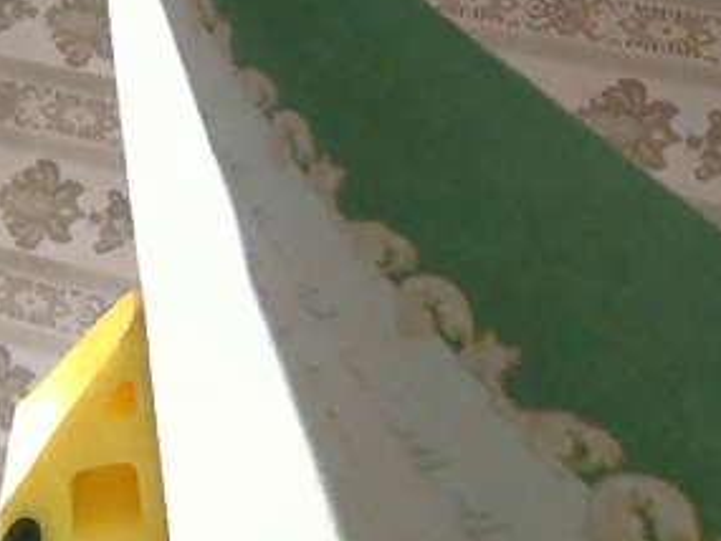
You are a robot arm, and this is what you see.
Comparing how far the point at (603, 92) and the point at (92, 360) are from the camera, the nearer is the point at (92, 360).
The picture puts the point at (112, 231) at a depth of 29.1 inches.
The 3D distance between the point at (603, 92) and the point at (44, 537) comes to 22.7 inches.
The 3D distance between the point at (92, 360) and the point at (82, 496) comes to 0.8 inches.
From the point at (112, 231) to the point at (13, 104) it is 5.1 inches.
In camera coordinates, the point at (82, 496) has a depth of 6.0 inches.
